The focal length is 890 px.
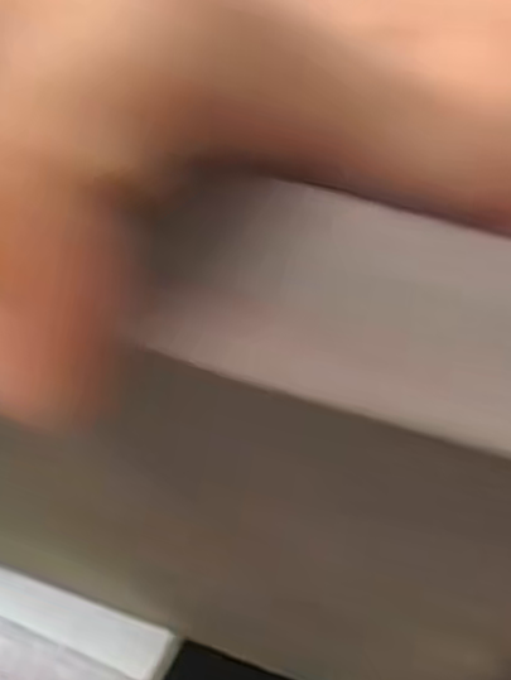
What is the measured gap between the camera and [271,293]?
0.086 meters

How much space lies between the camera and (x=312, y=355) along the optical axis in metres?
0.081

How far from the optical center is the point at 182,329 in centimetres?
8.3

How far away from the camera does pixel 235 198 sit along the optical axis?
90 millimetres

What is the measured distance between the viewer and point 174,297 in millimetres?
85

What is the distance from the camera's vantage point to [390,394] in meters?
0.079

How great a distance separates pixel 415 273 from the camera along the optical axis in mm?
87
